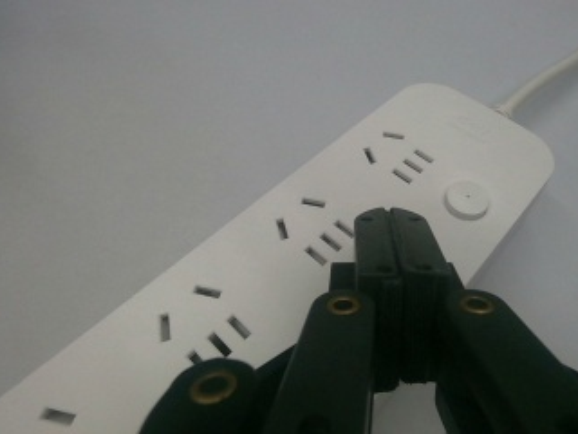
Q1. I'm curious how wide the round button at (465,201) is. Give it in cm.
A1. 1.4

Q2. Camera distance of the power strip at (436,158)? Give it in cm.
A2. 14.2

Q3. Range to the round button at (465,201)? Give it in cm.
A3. 12.9

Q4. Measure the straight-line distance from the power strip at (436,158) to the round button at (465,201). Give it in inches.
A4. 0.8

